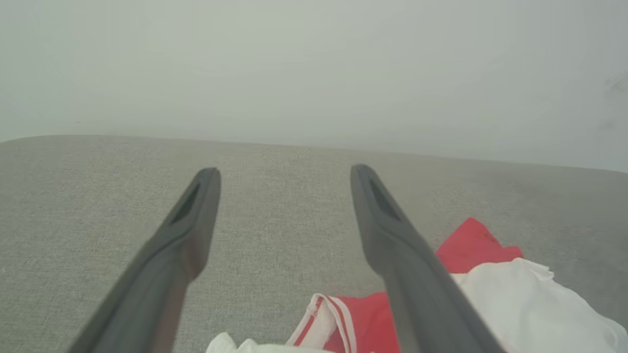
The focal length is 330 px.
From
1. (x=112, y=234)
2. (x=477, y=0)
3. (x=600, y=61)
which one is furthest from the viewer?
(x=600, y=61)

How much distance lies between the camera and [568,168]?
55.0 cm

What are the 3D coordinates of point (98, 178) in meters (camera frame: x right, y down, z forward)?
(-0.247, 0.003, 0.364)

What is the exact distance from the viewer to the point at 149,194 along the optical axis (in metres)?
0.348

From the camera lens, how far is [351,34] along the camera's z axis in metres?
0.575

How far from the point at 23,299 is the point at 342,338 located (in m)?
0.237

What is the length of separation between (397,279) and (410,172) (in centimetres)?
40.1

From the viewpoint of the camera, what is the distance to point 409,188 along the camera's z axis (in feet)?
1.366

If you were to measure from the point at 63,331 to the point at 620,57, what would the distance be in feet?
3.134

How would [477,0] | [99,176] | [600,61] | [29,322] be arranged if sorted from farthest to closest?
1. [600,61]
2. [477,0]
3. [99,176]
4. [29,322]

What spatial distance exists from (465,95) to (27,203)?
2.331ft

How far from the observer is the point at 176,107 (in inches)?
24.47

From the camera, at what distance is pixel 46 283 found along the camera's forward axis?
24.8 cm

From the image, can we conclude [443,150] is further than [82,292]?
Yes

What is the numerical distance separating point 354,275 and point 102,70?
58.2 centimetres

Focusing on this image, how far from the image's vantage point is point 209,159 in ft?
1.403

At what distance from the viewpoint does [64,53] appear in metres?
0.551

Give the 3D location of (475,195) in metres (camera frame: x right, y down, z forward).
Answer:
(0.202, 0.023, 0.422)

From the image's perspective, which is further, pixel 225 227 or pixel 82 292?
pixel 225 227

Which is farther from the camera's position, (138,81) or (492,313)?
(138,81)

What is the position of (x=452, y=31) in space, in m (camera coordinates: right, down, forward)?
(0.252, -0.265, 0.586)

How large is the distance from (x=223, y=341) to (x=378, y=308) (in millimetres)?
113

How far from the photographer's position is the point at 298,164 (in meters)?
0.441
